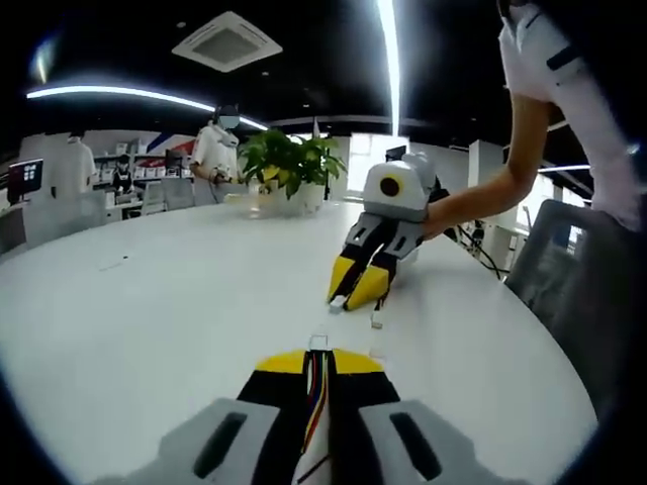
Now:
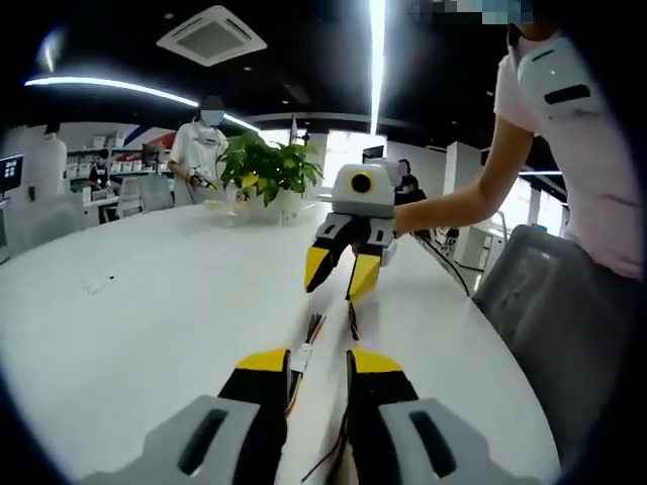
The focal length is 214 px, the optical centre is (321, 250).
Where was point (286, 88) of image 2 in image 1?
[305, 91]
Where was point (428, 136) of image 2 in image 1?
[450, 135]
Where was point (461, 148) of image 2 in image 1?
[483, 146]
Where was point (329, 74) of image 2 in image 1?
[346, 76]
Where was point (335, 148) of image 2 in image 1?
[358, 151]
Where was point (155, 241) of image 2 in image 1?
[174, 232]
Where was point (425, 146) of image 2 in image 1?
[447, 145]
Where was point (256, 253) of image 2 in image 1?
[277, 240]
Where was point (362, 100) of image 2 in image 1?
[382, 101]
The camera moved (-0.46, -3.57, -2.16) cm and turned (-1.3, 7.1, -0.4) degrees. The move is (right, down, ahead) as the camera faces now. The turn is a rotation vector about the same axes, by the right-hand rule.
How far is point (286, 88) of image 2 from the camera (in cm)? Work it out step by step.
Same point in image 1: (305, 91)
Lens distortion: too large to triangulate
Depth by eye ≈ 338.9 cm
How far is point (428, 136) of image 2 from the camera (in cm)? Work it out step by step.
Same point in image 1: (450, 135)
Lens distortion: too large to triangulate
Depth by eye ≈ 456.3 cm
